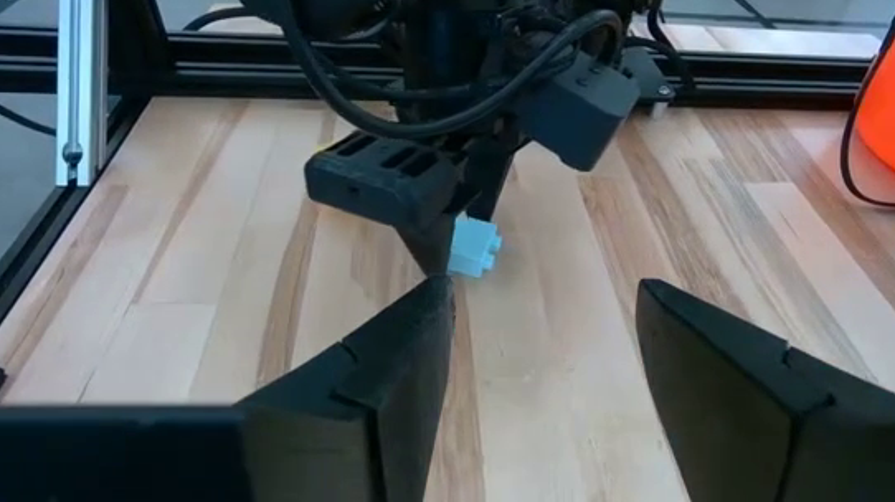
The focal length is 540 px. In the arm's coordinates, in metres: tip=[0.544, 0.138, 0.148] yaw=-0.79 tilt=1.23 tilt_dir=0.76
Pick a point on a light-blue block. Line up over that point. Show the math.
Light-blue block: at (474, 240)
Spot straight below the gripper: below the image
Error right in the image ≈ -0.014 m
Error up in the image ≈ 0.158 m
Image right, in the arm's axes = (cos(yaw), sin(yaw)) = (cos(-0.79), sin(-0.79)) = (0.704, -0.710)
Image up, in the arm's axes = (-sin(yaw), cos(yaw)) = (0.710, 0.704)
Move = error right × image right + error up × image up = -0.014 × (0.704, -0.710) + 0.158 × (0.710, 0.704) = (0.102, 0.121) m
New position = tip + move = (0.544, 0.138) + (0.102, 0.121) = (0.646, 0.259) m
Distance to move = √(0.102² + 0.121²) = 0.158 m
Lined up before moving (within 0.02 m)? 0.158 ≥ 0.02, so no
